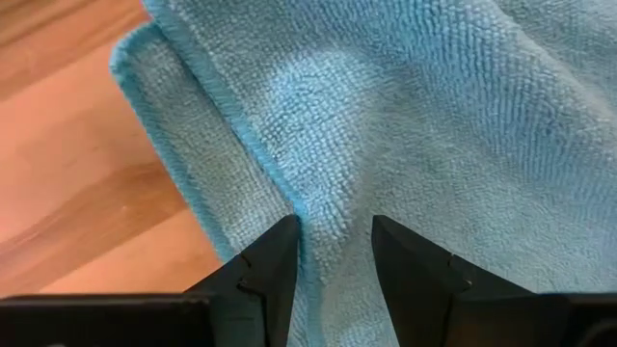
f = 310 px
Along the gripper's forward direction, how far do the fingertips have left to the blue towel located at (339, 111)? Something like 0.007m.
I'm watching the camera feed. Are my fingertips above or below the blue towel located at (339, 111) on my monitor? The fingertips appear below the blue towel located at (339, 111) in the image.
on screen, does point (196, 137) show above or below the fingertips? In the camera image, point (196, 137) is above the fingertips.
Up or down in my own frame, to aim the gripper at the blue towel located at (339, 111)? The gripper should go up.
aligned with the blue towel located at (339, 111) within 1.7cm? No
